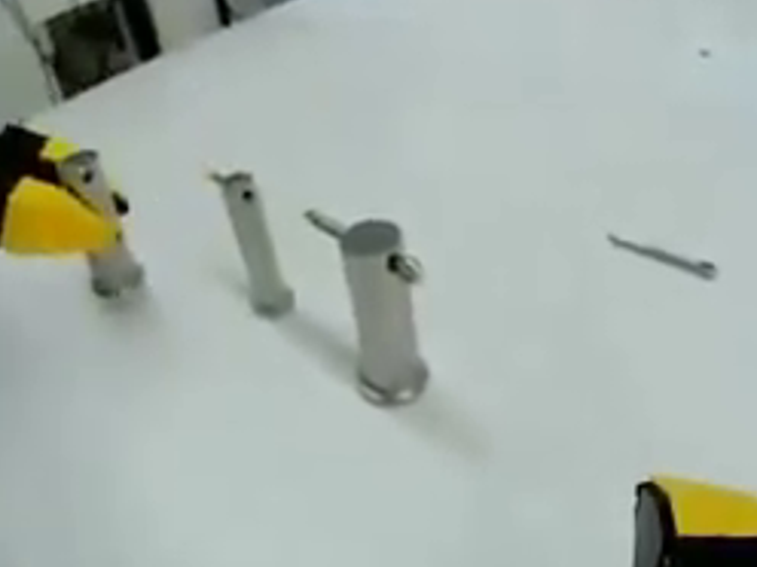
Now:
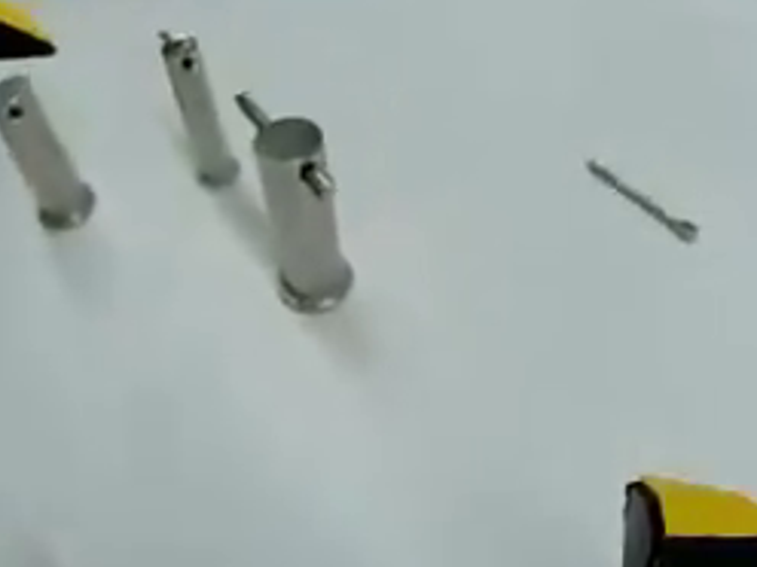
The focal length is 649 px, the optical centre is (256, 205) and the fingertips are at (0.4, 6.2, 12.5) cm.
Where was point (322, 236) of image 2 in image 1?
[402, 330]
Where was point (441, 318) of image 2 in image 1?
[512, 390]
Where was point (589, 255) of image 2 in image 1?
[626, 309]
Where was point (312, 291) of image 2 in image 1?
[392, 385]
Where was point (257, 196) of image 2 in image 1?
[336, 303]
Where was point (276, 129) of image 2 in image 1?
[355, 233]
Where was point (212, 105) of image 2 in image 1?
[268, 237]
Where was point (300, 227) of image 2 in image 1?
[382, 323]
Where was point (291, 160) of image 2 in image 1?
[376, 254]
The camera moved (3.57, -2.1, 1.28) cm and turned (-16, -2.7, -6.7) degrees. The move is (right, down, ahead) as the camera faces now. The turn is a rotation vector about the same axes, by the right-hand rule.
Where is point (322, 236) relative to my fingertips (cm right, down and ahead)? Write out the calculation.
Match in image 1: (402, 330)
Lens distortion: small
With the camera's turn undone = (402, 330) rotated by (16, 2.7, 6.7) degrees = (427, 166)
Parallax in x = 427 − 322 = 105 px
Pixels from centre = 427 − 256 = 171 px
Depth = (focal length × move right − pixels from centre × move ahead) ÷ parallax = (649 × 3.57 − 171 × 1.28) ÷ 105 = (2316.93 − 218.88) ÷ 105 = 2098.05 ÷ 105 = 20.0 cm
Right of the camera = (x − centre x) × depth ÷ focal length = (322 − 256) × 20.0 ÷ 649 = 2.0 cm
Down from the camera = (y − centre y) × depth ÷ focal length = (236 − 205) × 20.0 ÷ 649 = 1.0 cm
From the fingertips = (right, down, depth) − fingertips = (2.0, 1.0, 20.0) − (0.4, 6.2, 12.5) = (1.6, -5.2, 7.5) cm
Is that point where the fingertips would close? no
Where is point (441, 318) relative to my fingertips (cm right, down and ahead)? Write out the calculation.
Match in image 1: (512, 390)
Lens distortion: too large to triangulate
Depth by eye ≈ 19.9 cm
Right of the camera ≈ 5.9 cm
Down from the camera ≈ 3.6 cm
From the fingertips = (right, down, depth) − fingertips = (5.9, 3.6, 19.9) − (0.4, 6.2, 12.5) = (5.5, -2.6, 7.4) cm
Is that point where the fingertips would close? no
